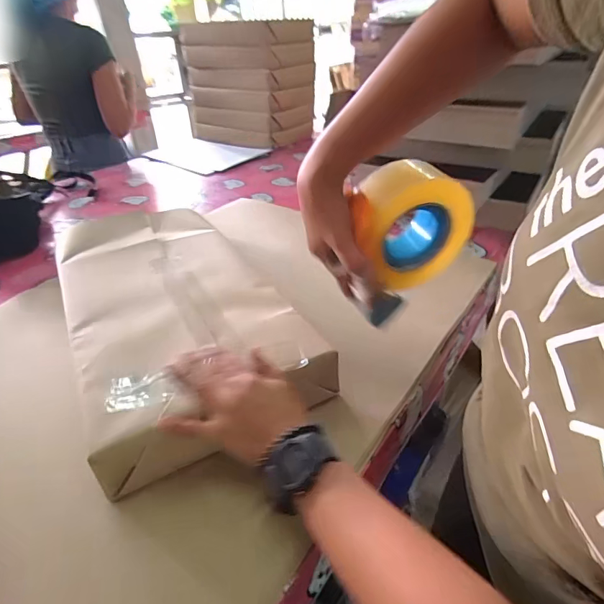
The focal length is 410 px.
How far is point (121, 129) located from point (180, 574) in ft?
5.141

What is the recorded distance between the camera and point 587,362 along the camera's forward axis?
191 millimetres

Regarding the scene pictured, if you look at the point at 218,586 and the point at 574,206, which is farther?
the point at 218,586

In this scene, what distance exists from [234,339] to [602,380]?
0.353 meters

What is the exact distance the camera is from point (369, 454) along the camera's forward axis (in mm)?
416

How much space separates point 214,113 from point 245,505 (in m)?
1.406

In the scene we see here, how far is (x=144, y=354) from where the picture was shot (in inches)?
17.77

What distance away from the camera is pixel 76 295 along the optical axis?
1.776ft

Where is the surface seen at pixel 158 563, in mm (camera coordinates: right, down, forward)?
(-126, 230, 359)

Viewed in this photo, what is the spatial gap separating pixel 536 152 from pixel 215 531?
0.770 metres

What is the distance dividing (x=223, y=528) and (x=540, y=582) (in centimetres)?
25.9

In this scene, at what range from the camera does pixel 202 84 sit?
142.9 cm

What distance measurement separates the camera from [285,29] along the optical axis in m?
1.238

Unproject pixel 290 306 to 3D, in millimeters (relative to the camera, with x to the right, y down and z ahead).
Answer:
(-14, 6, 519)

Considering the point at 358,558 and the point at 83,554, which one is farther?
the point at 83,554

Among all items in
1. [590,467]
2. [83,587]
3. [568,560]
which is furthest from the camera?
[83,587]

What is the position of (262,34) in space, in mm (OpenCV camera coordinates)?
(-116, -792, 1211)

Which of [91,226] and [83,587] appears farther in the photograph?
[91,226]

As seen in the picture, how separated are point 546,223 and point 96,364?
426 millimetres

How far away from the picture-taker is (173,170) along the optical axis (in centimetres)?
128.2

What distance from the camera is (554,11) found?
0.237 metres

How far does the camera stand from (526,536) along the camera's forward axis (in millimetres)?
278

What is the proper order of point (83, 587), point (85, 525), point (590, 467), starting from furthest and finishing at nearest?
point (85, 525) > point (83, 587) > point (590, 467)
